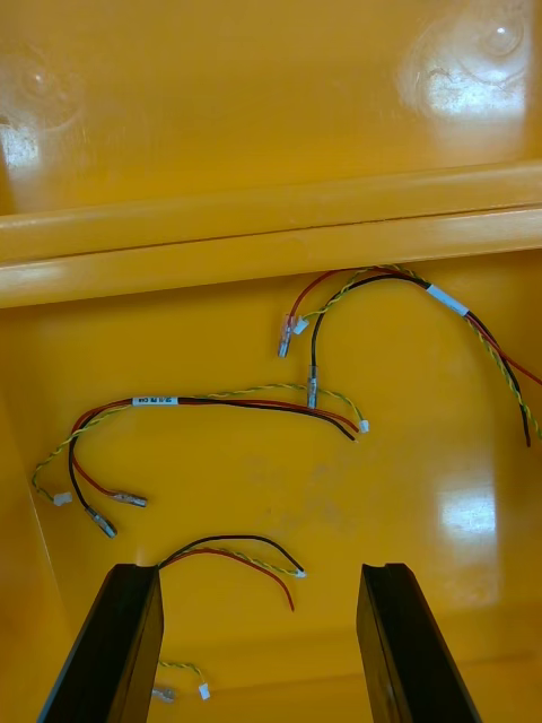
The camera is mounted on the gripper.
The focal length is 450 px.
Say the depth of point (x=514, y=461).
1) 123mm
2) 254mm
2
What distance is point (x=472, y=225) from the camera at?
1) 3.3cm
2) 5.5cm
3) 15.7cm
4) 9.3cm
3
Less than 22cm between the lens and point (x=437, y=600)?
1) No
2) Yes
1
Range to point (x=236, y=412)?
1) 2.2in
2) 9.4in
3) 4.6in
2
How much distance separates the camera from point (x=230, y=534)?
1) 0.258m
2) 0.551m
1
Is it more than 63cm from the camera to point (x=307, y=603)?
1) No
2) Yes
1
